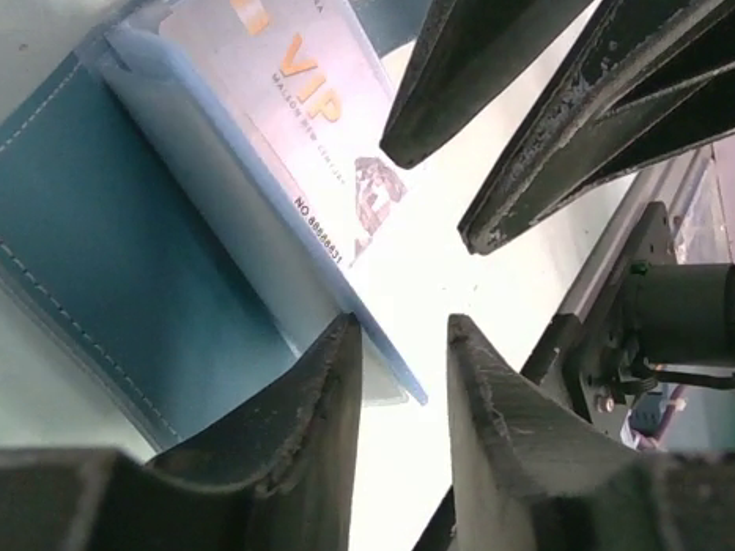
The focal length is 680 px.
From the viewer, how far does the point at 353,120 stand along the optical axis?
0.673ft

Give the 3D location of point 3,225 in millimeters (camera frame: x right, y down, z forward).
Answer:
(-76, -11, 146)

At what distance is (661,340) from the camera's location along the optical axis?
0.393 m

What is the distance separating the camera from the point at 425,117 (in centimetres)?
14.1

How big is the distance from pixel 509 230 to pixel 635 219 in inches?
13.97

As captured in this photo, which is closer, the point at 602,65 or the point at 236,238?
the point at 602,65

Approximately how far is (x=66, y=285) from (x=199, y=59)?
6.2 cm

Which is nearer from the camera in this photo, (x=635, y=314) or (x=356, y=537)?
(x=356, y=537)

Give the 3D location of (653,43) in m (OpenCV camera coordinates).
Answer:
(0.045, -0.036, 0.101)

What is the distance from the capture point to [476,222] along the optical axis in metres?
0.132

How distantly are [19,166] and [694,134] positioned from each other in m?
0.143

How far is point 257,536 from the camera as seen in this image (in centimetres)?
4.9

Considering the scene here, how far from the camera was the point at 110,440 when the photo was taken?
0.538 feet

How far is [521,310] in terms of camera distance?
1.069 feet

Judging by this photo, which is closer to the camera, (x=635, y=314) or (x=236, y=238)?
(x=236, y=238)

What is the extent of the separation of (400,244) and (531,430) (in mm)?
173

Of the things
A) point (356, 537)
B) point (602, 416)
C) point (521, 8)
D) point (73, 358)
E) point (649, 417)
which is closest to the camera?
point (521, 8)

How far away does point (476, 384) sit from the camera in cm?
10.0

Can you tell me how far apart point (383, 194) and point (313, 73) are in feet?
0.151

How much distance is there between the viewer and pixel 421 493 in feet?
0.846

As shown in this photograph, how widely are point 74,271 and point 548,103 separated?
0.361 ft

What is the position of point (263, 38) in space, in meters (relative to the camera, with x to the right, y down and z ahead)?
(-0.028, -0.063, 0.180)

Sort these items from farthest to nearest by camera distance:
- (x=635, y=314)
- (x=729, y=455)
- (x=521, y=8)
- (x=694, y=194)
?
(x=694, y=194), (x=635, y=314), (x=521, y=8), (x=729, y=455)
